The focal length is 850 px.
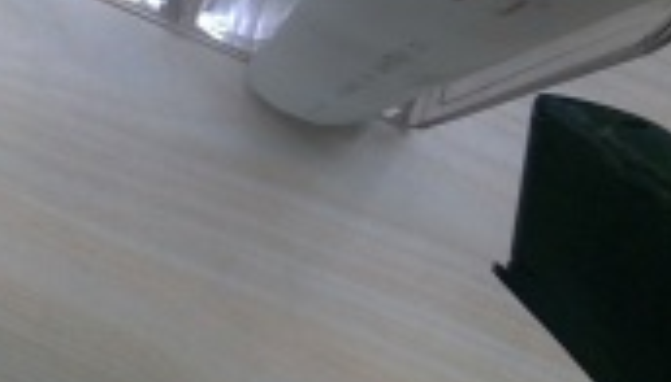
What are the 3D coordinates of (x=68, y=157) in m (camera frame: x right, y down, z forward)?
(-0.080, -0.009, 0.248)

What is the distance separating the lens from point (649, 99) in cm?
27.8

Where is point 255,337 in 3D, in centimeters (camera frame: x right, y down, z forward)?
(-2.4, 4.3, 25.6)

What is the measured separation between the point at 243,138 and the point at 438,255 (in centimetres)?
6.7

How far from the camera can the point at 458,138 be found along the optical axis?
26.8 centimetres

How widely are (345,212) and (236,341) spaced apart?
50 mm

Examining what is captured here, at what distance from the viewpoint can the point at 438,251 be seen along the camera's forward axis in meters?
0.266

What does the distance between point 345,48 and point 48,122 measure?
116 millimetres

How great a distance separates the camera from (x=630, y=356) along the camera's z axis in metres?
0.090

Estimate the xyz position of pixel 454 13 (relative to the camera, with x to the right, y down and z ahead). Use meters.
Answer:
(0.017, -0.027, 0.133)

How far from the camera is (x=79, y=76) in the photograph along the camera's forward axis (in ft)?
0.817

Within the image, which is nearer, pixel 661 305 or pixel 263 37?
pixel 661 305

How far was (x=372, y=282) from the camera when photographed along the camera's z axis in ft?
0.861

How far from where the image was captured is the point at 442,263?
0.873ft

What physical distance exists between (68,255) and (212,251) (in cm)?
4.3

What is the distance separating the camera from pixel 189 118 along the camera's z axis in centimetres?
25.5

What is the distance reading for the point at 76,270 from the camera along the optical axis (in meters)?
0.247

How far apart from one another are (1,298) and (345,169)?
110 mm

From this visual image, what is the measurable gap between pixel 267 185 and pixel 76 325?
0.232ft
